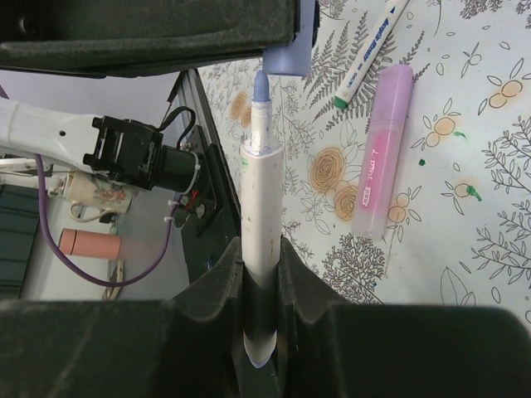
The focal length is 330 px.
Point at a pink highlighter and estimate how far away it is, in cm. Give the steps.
Location: (382, 149)
Edges: (365, 237), (399, 65)
Apparent span = √((399 - 365)² + (237 - 65)²) = 175 px
Real span ≈ 11.6 cm
Depth = focal length × real span / apparent span = 330 × 11.6 / 175 = 21.9 cm
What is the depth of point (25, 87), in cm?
61.3
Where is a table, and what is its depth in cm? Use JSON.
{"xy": [465, 208], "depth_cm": 17.8}
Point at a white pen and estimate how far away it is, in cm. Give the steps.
Location: (263, 183)
Edges: (241, 218), (280, 218)
Apparent span = 280 - 241 = 39 px
Real span ≈ 1.2 cm
Depth = focal length × real span / apparent span = 330 × 1.2 / 39 = 10.2 cm
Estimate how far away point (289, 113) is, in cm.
33.6
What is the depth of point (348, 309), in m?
0.034
